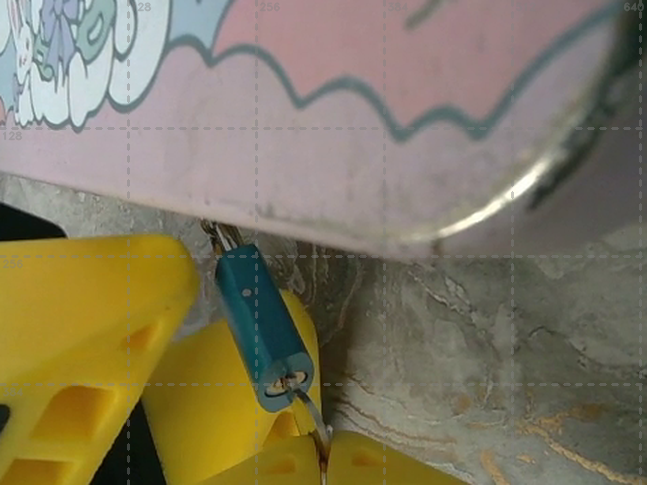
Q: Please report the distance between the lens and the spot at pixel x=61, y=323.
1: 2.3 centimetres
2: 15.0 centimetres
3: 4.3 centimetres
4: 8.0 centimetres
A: 4: 8.0 centimetres
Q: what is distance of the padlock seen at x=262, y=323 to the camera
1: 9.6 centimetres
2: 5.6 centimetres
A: 1: 9.6 centimetres
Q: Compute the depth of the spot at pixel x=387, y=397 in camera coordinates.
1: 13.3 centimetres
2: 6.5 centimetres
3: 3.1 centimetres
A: 1: 13.3 centimetres
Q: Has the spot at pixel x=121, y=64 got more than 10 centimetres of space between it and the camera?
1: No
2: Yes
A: 1: No
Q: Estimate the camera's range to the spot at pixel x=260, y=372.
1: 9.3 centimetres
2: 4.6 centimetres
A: 1: 9.3 centimetres
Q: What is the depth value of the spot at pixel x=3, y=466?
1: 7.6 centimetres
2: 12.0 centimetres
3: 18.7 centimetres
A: 1: 7.6 centimetres
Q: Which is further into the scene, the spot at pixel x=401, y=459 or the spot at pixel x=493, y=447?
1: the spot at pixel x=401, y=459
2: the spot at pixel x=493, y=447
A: 2: the spot at pixel x=493, y=447
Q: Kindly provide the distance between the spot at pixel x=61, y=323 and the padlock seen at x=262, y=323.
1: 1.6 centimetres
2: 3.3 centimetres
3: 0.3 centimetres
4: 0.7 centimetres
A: 2: 3.3 centimetres
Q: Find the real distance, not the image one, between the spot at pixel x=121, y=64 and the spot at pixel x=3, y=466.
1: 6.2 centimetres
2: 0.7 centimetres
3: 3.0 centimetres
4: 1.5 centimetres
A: 1: 6.2 centimetres
